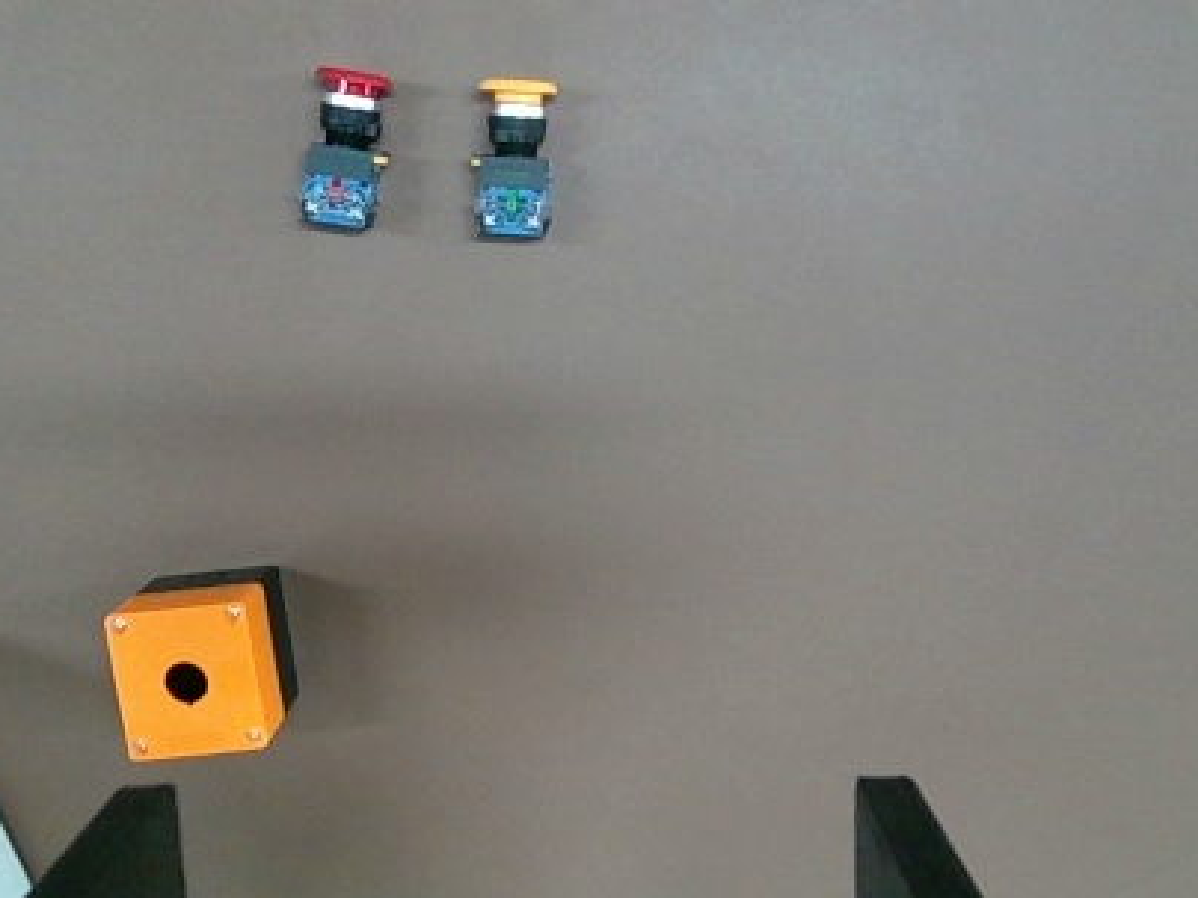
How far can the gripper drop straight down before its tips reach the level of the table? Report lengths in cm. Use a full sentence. The tool tip's height over the table is 44.8 cm.
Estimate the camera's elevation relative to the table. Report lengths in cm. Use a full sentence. The camera is 60.2 cm above the table.
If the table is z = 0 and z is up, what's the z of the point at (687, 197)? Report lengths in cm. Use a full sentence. The point at (687, 197) is 0.0 cm above the table.
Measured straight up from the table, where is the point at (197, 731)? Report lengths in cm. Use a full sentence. The point at (197, 731) is 6.4 cm above the table.
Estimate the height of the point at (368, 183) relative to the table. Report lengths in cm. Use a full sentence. The point at (368, 183) is 2.7 cm above the table.
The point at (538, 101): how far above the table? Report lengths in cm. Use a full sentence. Relative to the table, the height of the point at (538, 101) is 2.6 cm.
